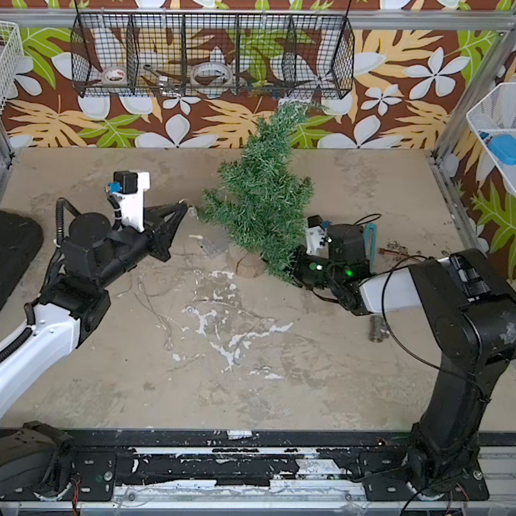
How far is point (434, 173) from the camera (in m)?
1.23
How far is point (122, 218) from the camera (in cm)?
69.1
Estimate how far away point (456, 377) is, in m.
0.56
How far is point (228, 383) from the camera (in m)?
0.86
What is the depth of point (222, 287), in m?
0.98
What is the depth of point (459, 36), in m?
1.01
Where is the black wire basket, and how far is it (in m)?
(153, 47), 1.018 m
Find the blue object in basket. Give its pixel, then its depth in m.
(503, 145), 0.879 m
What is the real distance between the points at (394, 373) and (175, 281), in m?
0.47
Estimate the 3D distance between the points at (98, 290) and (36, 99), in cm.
68.4
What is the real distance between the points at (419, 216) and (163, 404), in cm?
74.2
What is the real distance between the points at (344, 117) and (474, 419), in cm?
77.3
